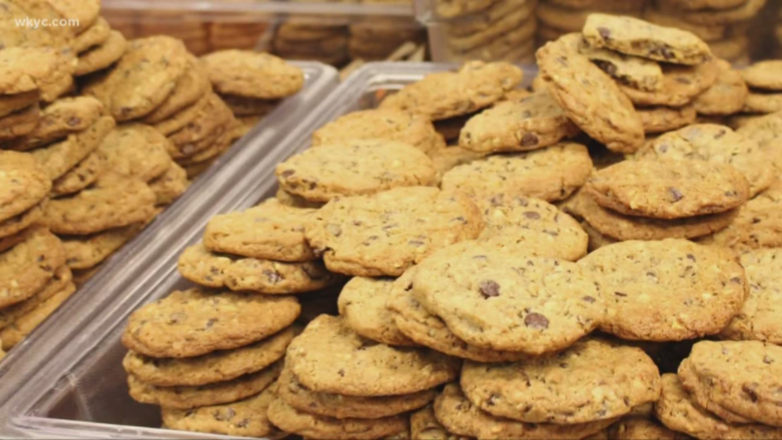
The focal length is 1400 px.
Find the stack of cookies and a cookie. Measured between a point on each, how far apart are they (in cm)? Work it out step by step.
Stack of cookies: at (354, 383), depth ~ 67.3 cm
Cookie: at (565, 383), depth ~ 65.4 cm
Gap in the image plane ~ 9.9 cm
Depth gap = 67.3 - 65.4 = 1.9 cm
Distance = sqrt(gap in the image plane**2 + depth gap**2) = sqrt(9.9**2 + 1.9**2) = 10.1 cm
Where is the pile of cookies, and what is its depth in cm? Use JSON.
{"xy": [209, 358], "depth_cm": 73.7}
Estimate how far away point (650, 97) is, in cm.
85.5
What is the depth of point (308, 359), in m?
0.69
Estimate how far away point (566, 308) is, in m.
0.66
